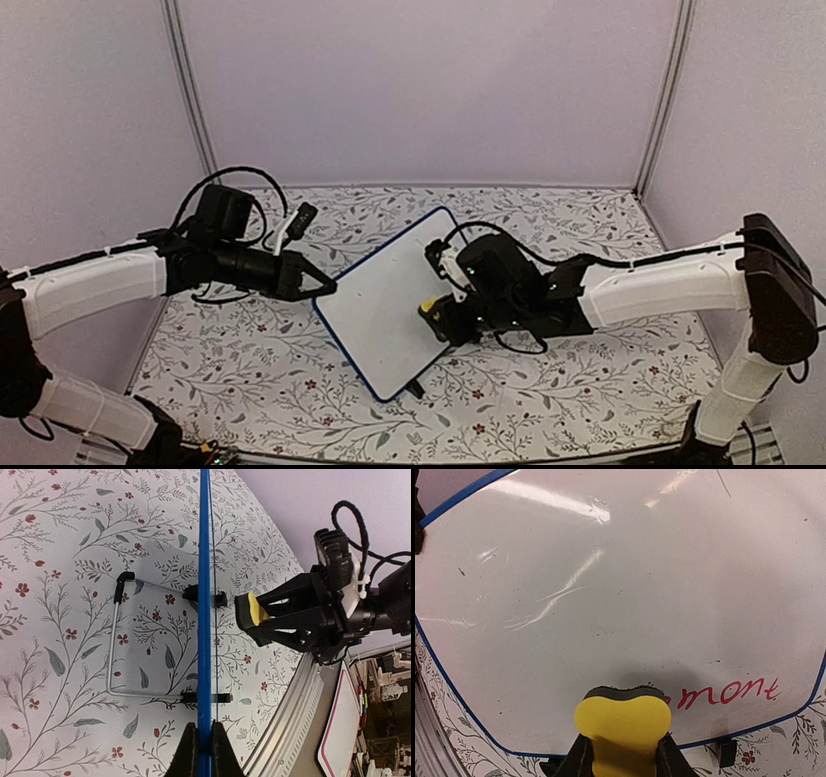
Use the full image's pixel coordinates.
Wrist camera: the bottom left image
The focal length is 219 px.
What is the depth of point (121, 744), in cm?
20.4
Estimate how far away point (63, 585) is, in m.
0.22
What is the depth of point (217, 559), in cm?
40.4
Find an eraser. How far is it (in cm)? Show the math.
Position in the image: (256, 612)
Endpoints: (237, 595), (256, 626)
Size in pixels = √((256 − 237)² + (626 − 595)²) = 36 px
Physical size ≈ 3.8 cm
Distance from the camera = focal length × physical size / size in pixels = 219 × 3.8 / 36 = 23.1 cm
